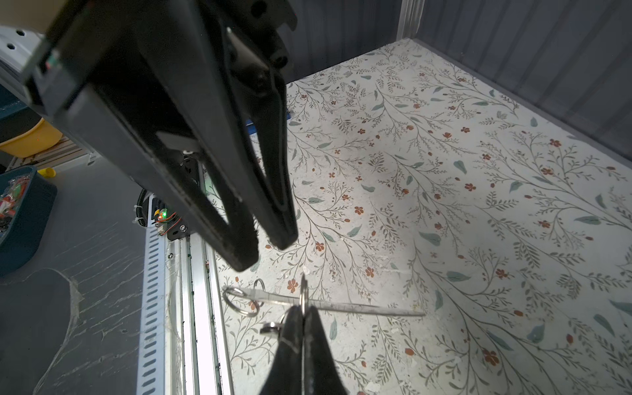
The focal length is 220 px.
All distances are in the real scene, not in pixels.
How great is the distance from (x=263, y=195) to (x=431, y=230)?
1.203 ft

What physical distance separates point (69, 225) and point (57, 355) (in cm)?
26.1

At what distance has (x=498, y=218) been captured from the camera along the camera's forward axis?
0.358 meters

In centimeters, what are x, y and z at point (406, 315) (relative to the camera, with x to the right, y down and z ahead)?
(14.2, 16.0, 30.6)

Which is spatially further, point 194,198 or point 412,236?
point 412,236

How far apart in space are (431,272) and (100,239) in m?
0.623

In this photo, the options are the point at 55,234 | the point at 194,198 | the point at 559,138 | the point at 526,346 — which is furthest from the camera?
the point at 55,234

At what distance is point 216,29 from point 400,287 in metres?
0.356

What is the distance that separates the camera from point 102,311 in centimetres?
37.3

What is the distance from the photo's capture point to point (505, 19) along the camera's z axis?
19.35 inches

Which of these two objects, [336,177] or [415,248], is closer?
[415,248]

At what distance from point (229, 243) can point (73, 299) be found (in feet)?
1.691

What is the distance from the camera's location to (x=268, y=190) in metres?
0.084

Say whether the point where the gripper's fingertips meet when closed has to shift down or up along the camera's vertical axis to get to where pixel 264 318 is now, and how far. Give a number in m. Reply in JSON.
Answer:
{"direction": "down", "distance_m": 0.127}

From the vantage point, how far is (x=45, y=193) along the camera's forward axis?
0.522m

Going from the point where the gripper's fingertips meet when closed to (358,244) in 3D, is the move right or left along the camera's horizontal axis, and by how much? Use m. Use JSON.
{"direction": "right", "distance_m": 0.091}

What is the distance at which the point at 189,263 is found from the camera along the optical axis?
40.5 centimetres

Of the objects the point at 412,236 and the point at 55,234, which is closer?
the point at 412,236

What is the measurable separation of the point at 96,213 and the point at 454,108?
84.0cm

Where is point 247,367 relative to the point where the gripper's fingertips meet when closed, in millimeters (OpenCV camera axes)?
(-76, 173, 208)

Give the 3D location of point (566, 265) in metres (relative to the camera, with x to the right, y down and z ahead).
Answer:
(0.366, 0.095, 0.309)

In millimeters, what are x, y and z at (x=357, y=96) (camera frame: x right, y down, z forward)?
(142, -238, 586)

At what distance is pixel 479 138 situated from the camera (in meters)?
0.449

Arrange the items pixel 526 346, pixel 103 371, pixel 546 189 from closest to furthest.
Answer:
pixel 526 346, pixel 103 371, pixel 546 189

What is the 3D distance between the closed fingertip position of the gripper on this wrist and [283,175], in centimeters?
5.8

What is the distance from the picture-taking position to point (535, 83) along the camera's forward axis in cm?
48.5

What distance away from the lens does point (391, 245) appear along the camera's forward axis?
1.185 ft
